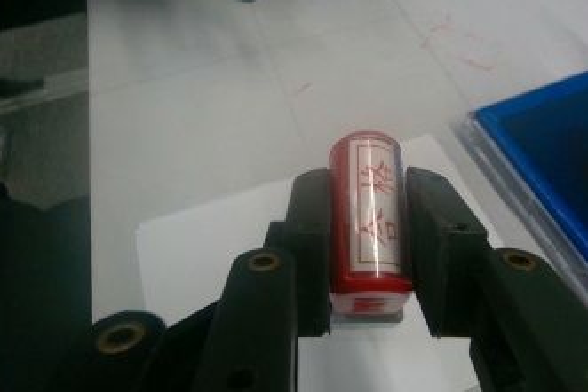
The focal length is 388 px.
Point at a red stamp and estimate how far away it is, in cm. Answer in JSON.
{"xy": [368, 212], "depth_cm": 9.1}
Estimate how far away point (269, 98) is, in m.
0.216
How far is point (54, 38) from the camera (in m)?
1.344
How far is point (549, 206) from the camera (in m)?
0.160
